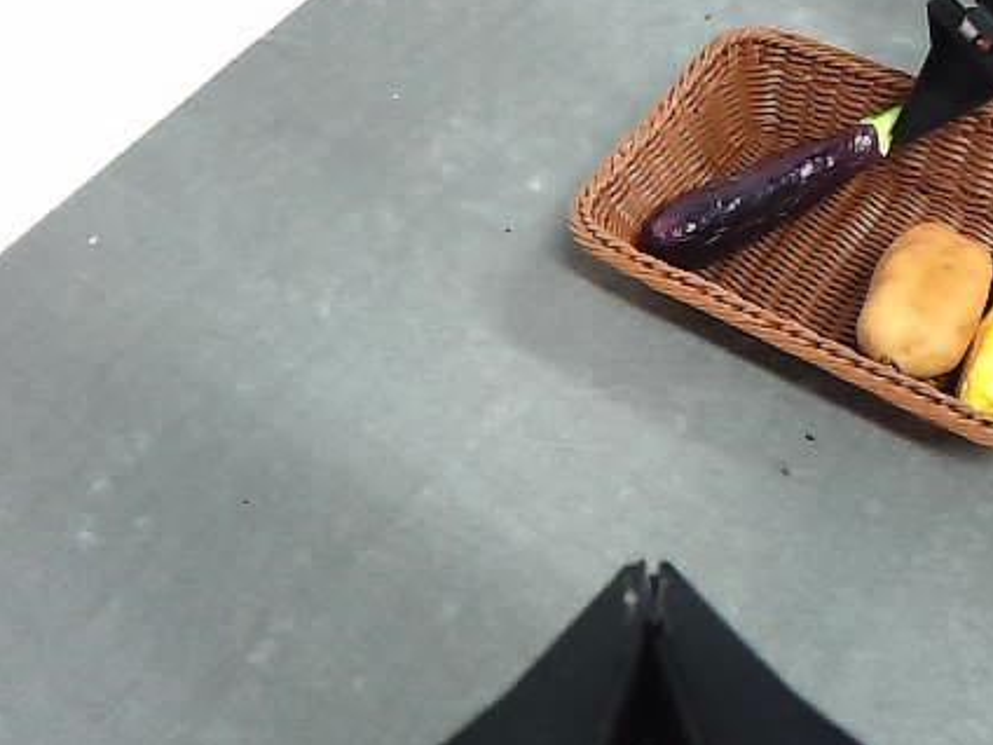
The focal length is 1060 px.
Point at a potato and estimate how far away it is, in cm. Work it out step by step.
Pixel: (928, 286)
Opposite edges: (871, 277), (978, 320)
Size in the image = sqrt((978 - 871)**2 + (320 - 277)**2) = 115 px
Physical size ~ 6.0 cm
Distance from the camera = focal length * physical size / size in the image = 1060 * 6.0 / 115 = 55.3 cm
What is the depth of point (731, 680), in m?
0.098
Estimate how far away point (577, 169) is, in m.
0.700
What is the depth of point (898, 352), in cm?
54.4
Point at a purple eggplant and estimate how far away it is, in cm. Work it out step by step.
Pixel: (706, 223)
Opposite edges: (642, 249), (888, 146)
Size in the image = sqrt((888 - 642)**2 + (249 - 146)**2) = 267 px
Physical size ~ 15.4 cm
Distance from the camera = focal length * physical size / size in the image = 1060 * 15.4 / 267 = 61.1 cm
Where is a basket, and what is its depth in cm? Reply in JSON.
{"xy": [762, 90], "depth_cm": 67.8}
